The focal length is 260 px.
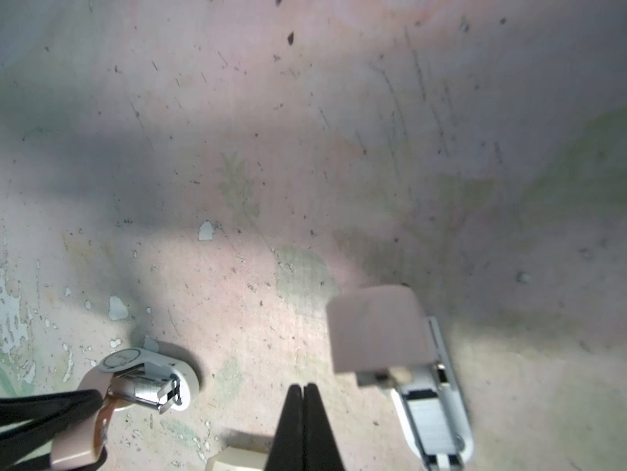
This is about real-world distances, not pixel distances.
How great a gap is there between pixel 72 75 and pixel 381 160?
193 millimetres

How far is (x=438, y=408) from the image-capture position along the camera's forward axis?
0.104 m

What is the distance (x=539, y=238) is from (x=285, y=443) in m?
0.108

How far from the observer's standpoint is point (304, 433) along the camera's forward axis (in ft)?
0.226

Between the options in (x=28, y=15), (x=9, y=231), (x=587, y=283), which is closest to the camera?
(x=587, y=283)

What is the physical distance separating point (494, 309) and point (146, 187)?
0.187 metres

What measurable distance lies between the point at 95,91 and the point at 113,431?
24.2 centimetres

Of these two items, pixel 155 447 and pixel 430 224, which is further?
pixel 155 447

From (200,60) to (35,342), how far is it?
0.274 meters

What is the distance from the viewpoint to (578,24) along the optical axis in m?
0.091

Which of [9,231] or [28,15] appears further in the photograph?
[9,231]

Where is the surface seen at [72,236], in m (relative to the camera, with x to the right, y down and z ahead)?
(-0.175, 0.001, 0.183)

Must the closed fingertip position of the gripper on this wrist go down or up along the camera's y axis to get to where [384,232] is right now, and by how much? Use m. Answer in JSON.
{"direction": "up", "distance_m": 0.055}

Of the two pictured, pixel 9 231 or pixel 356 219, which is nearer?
pixel 356 219

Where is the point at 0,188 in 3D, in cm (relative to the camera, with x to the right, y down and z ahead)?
(-25.2, -3.5, 20.1)

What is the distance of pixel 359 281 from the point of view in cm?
12.4

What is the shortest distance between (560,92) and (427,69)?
0.043 metres

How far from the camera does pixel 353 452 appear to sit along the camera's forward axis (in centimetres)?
13.8

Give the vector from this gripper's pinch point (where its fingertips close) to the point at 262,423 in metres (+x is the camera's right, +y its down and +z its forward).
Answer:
(-0.025, 0.052, 0.063)

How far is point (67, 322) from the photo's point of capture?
7.93 inches

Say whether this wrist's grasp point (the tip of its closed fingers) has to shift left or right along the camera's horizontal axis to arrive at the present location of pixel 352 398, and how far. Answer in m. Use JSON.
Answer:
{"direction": "right", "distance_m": 0.026}

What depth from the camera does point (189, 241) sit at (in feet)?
0.496

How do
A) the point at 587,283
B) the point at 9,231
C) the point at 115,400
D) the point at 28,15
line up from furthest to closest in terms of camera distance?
the point at 9,231, the point at 28,15, the point at 115,400, the point at 587,283

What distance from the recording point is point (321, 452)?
0.063m

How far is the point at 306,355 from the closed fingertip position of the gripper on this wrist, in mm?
47

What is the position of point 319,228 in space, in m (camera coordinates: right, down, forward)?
(0.003, -0.003, 0.126)

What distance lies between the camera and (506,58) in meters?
0.097
